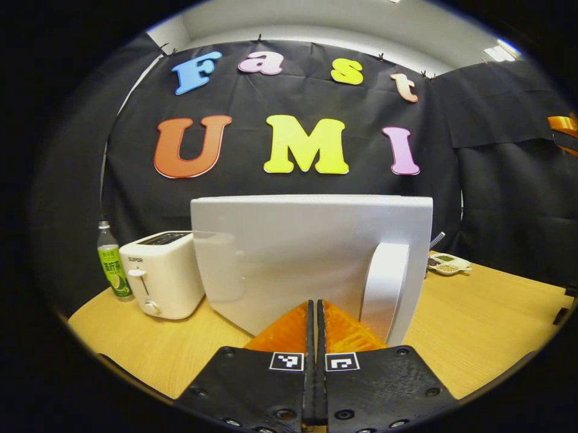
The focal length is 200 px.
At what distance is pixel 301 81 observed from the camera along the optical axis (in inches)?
26.71

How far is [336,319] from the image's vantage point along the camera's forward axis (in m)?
0.110

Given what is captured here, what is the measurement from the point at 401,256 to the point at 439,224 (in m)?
0.870

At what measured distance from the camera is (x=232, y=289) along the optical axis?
9.26 inches

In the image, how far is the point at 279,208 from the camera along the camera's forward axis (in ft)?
0.555

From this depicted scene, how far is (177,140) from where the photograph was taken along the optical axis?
599 millimetres

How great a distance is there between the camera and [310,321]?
0.109 metres

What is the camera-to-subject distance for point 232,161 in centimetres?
65.7

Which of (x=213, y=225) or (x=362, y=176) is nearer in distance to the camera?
(x=213, y=225)

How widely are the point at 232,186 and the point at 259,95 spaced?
460 mm

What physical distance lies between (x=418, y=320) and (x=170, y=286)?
43.0 cm

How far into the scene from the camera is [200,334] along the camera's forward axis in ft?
0.792

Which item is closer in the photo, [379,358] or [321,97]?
[379,358]

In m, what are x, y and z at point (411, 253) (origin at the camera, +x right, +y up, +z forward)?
(0.089, -0.031, 0.118)

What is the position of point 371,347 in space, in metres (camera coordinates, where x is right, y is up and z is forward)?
(0.039, -0.079, 0.072)

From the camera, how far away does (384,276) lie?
10.7 centimetres

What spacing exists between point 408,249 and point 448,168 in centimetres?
98.8

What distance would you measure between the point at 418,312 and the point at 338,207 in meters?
0.311

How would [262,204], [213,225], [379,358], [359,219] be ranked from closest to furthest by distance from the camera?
[379,358] → [359,219] → [262,204] → [213,225]

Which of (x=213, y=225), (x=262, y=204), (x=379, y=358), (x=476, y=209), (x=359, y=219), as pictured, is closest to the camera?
(x=379, y=358)

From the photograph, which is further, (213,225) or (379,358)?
(213,225)

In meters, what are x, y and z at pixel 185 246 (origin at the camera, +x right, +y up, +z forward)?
(-0.201, -0.063, 0.329)

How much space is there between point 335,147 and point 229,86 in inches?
22.32
